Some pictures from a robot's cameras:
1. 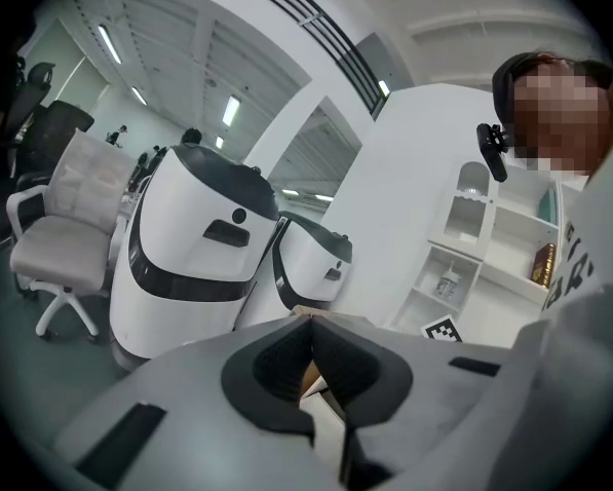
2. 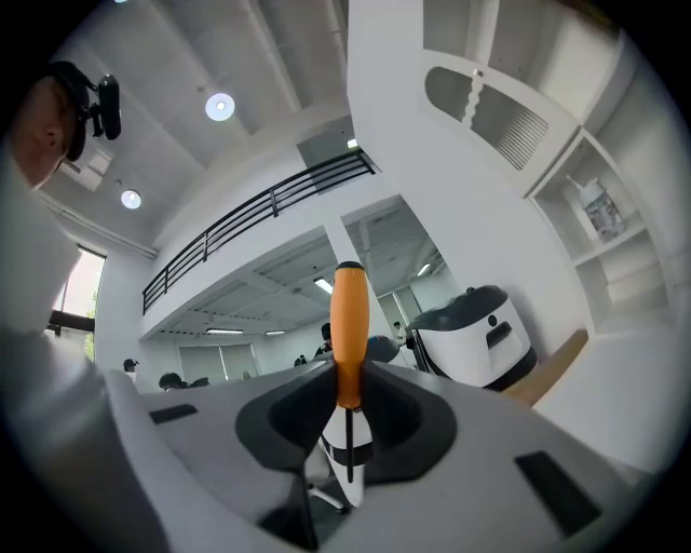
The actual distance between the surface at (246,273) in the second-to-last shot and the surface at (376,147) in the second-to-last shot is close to 1.90 m.
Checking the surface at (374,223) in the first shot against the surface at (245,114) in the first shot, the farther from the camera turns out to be the surface at (245,114) in the first shot.
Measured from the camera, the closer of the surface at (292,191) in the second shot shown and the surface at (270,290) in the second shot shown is the surface at (292,191) in the second shot shown.
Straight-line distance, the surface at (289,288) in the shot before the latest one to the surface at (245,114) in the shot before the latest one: 3.23 m.
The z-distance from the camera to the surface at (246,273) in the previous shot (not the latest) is 0.64 m.
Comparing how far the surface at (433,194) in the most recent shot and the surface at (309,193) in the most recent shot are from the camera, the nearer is the surface at (433,194) in the most recent shot.
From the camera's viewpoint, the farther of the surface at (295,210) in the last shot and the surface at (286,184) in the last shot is the surface at (286,184) in the last shot.
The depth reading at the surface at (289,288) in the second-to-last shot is 0.82 m.
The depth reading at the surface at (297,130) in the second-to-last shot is 1.23 m.
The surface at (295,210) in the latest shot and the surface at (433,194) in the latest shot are 1.61 m apart.
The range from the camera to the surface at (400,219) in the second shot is 2.74 m.
